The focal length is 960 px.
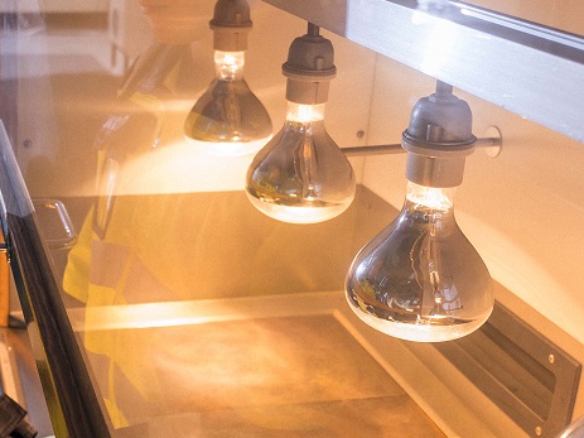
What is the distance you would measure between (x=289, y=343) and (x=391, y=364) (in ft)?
0.47

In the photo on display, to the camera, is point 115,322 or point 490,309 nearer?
point 490,309

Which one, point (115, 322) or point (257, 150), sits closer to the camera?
point (257, 150)

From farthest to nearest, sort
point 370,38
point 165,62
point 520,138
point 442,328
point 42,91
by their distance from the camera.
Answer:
point 42,91, point 165,62, point 520,138, point 442,328, point 370,38

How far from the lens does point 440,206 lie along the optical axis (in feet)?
2.51

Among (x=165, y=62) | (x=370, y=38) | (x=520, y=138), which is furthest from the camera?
(x=165, y=62)

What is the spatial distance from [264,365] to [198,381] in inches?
3.8

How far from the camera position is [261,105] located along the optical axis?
1177mm

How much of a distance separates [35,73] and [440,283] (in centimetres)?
104

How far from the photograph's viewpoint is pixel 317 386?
134cm

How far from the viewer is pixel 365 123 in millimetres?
1300

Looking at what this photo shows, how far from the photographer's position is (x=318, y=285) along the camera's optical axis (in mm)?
1460

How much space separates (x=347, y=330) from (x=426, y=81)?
43 cm

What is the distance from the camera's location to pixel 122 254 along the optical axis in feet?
4.67

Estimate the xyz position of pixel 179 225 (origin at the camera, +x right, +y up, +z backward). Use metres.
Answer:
(-0.17, -0.01, -1.46)

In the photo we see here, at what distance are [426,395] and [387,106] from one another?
0.38 meters

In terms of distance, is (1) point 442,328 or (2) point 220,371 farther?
(2) point 220,371

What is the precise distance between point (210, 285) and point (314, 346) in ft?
0.65

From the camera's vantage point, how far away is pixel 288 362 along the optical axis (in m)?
1.37

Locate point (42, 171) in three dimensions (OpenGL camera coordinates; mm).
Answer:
(-409, 79, -1537)

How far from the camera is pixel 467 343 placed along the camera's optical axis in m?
1.20

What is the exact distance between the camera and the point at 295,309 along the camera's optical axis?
4.82ft

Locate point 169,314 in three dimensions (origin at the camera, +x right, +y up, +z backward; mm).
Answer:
(-189, -148, -1471)
